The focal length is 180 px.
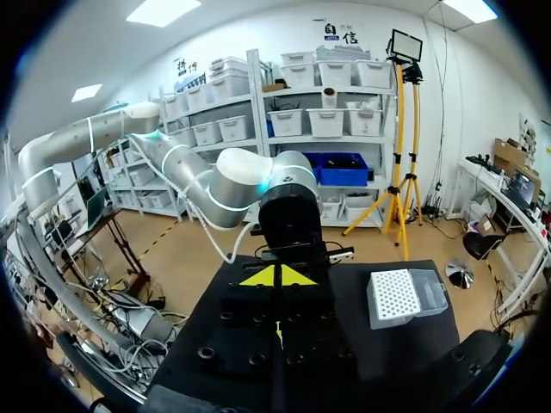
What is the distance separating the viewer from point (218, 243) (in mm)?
1818

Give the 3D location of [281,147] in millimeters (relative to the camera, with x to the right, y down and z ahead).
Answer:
(34, -616, 2047)

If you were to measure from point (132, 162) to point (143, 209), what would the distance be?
2.926 ft

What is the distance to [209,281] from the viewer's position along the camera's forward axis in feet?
4.46

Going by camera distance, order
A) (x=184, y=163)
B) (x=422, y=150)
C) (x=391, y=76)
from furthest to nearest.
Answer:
(x=422, y=150)
(x=391, y=76)
(x=184, y=163)

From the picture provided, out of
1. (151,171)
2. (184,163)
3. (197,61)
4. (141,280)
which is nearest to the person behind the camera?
(184,163)

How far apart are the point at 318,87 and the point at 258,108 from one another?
536mm

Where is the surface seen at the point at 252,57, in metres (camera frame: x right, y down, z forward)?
(-0.223, -1.215, 1.173)

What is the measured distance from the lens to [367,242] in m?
1.57

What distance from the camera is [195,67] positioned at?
174.7 cm

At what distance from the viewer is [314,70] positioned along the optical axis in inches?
48.62

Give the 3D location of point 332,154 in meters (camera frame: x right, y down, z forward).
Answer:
(0.592, -0.510, 1.899)

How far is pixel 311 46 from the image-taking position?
1.40 metres

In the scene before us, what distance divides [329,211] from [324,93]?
1062 mm

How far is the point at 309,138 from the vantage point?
1.42 meters

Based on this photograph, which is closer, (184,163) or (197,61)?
(184,163)

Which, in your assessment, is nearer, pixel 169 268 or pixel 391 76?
pixel 391 76

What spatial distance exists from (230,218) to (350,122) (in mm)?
1304

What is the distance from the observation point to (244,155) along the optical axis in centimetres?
33.9

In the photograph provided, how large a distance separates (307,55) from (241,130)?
3.025 ft

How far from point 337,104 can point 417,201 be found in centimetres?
125.4

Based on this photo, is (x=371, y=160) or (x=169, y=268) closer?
(x=169, y=268)

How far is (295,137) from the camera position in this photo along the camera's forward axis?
1.46 meters
